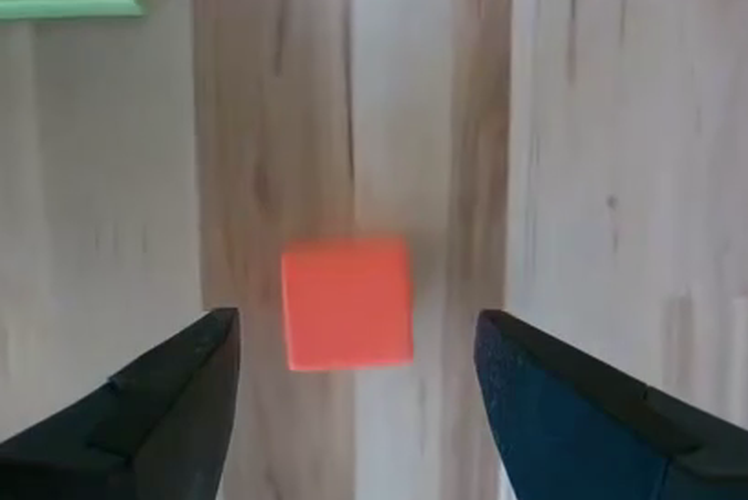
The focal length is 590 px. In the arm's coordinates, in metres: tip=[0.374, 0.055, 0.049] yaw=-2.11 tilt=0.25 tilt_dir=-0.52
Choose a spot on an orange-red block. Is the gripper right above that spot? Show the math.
Orange-red block: pixel (344, 275)
Spot straight below the gripper: (357, 300)
Gap right in the picture ≈ -0.003 m
Gap up in the picture ≈ 0.007 m
Picture right, in the arm's axes = (cos(yaw), sin(yaw)) = (cos(-2.11), sin(-2.11)) = (-0.513, -0.858)
Picture up, in the arm's axes = (-sin(yaw), cos(yaw)) = (0.858, -0.513)
Move = gap right * picture right + gap up * picture up = -0.003 * (-0.513, -0.858) + 0.007 * (0.858, -0.513) = (0.008, -0.001) m
Goal = tip + move = (0.374, 0.055) + (0.008, -0.001) = (0.382, 0.054) m
Length of the move = sqrt(0.008^2 + (-0.001)^2) = 0.008 m
Lined up (within 0.02 m)? 0.008 < 0.02, so yes
